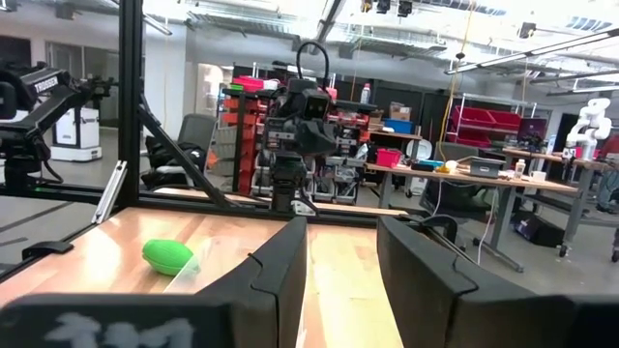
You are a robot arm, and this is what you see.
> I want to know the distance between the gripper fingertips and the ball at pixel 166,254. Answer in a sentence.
The separation between the fingertips and the ball at pixel 166,254 measures 421mm.
